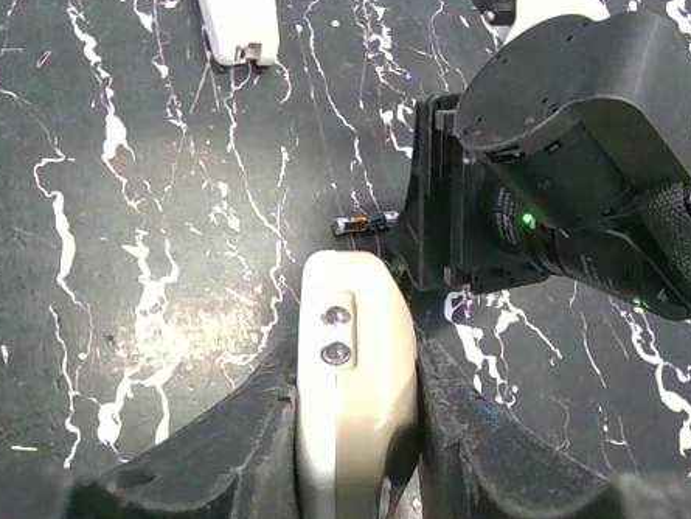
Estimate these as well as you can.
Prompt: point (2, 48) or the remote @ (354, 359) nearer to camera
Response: The remote @ (354, 359) is closest.

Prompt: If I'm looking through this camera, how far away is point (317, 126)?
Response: The depth is 43.6 cm.

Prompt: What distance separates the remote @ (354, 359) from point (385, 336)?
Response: roughly 0.7 cm

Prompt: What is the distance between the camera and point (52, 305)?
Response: Around 36.1 cm.

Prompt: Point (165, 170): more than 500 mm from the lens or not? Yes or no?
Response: No

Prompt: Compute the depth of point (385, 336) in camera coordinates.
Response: It's 11.6 cm away.

